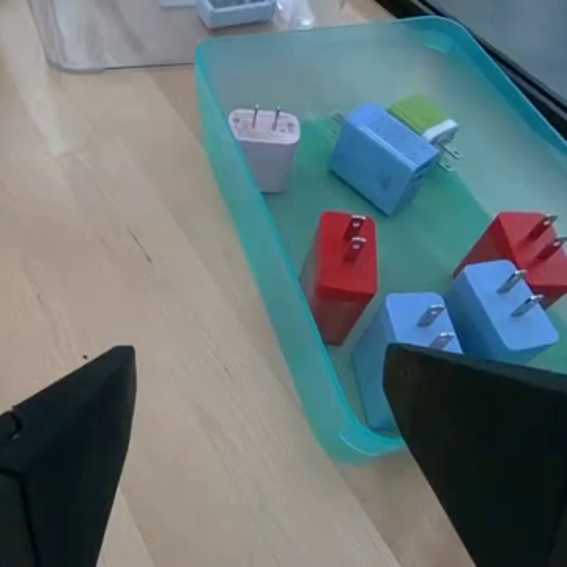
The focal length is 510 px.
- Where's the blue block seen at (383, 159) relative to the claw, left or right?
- Pretty sure it's right.
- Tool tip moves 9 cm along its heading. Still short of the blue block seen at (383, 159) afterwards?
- Yep
